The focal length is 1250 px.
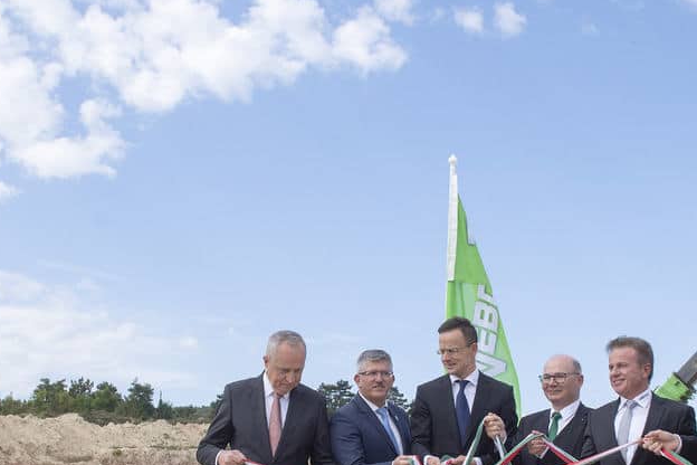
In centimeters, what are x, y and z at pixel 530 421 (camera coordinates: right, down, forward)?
(89, 93, 611)

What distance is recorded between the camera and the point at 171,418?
54.9m

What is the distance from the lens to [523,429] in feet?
19.9

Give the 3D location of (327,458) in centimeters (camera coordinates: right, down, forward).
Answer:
(-10, 113, 615)

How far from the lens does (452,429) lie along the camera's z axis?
19.9 ft

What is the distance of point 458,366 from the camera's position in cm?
612

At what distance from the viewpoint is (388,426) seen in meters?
6.29

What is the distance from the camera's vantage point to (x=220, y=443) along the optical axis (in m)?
6.22

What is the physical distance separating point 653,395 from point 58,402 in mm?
52205

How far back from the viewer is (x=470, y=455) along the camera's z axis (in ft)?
18.8

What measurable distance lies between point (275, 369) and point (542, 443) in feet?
4.38

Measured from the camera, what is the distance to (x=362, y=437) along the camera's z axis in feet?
20.3

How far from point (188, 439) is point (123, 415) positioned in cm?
585

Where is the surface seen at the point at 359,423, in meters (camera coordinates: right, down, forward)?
(0.05, 0.96, 6.21)

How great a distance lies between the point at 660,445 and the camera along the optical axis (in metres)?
5.22
